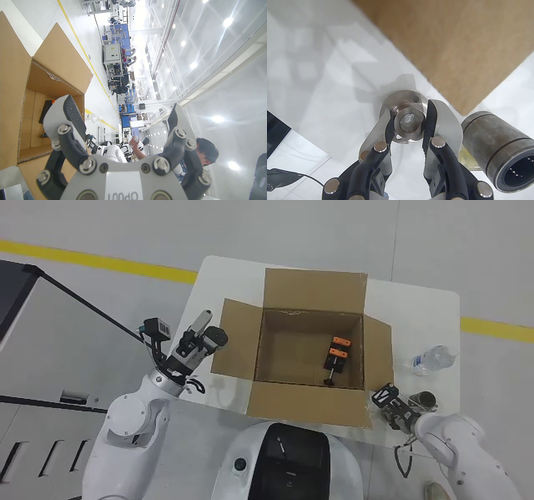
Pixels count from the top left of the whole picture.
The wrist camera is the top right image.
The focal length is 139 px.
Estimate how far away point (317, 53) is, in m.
0.12
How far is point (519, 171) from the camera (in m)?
0.12
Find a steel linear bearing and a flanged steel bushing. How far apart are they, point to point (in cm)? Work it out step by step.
Steel linear bearing: pixel (502, 149), depth ≈ 10.9 cm
Flanged steel bushing: pixel (405, 103), depth ≈ 11.8 cm
Difference across the image ≈ 8.7 cm
Depth difference = 11.8 − 10.9 = 0.9 cm
Distance = √(difference across the image² + depth difference²) = √(8.7² + 0.9²) = 8.7 cm
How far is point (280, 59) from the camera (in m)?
0.12
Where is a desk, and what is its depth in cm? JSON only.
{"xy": [313, 66], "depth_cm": 12.6}
